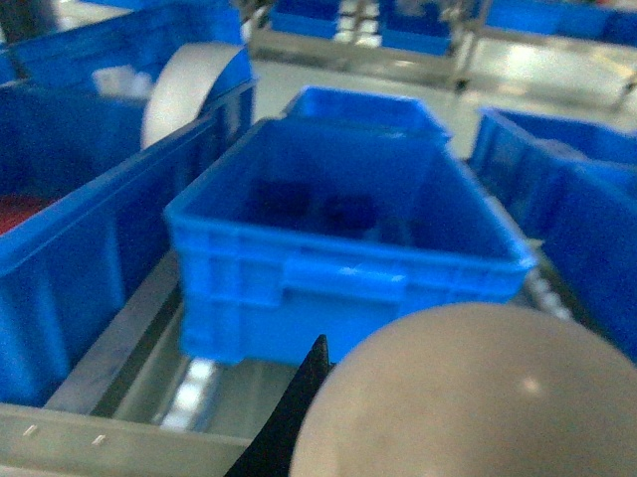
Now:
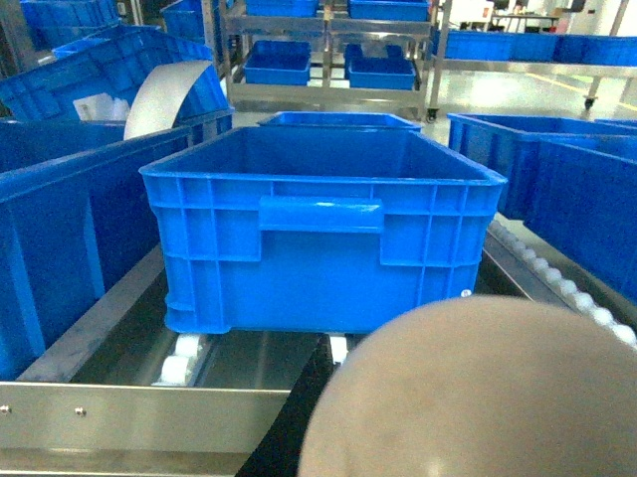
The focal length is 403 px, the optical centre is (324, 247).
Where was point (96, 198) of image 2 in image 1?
[119, 214]
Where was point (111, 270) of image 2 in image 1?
[130, 276]
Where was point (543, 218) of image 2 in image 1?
[561, 245]
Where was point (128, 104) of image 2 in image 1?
[151, 81]
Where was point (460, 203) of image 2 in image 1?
[483, 281]
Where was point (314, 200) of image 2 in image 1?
[338, 263]
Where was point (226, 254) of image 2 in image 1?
[246, 297]
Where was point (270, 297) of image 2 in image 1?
[284, 337]
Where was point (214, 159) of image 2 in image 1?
[237, 168]
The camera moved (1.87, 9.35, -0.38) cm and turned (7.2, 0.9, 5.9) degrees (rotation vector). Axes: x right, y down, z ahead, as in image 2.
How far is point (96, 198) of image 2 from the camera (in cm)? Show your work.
Match in image 1: (119, 214)
Lens distortion: small
Corrected for the turn = (119, 214) rotated by (-7.2, -0.9, -5.9) degrees = (111, 286)
Parallax in y = 286 - 198 = 88 px
Pixels from centre = 286 - 247 = 39 px
Depth = (focal length * move down - pixels from centre * move ahead) / parallax = (403 * 9.35 - 39 * (-0.38)) / 88 = (3768.05 - (-14.82)) / 88 = 3782.87 / 88 = 43.0 cm
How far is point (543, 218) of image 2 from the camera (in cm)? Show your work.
Match in image 1: (561, 245)
Lens distortion: small
Corrected for the turn = (561, 245) rotated by (-7.2, -0.9, -5.9) degrees = (555, 272)
Parallax in y = 272 - 218 = 54 px
Pixels from centre = 272 - 247 = 25 px
Depth = (focal length * move down - pixels from centre * move ahead) / parallax = (403 * 9.35 - 25 * (-0.38)) / 54 = (3768.05 - (-9.5)) / 54 = 3777.55 / 54 = 70.0 cm
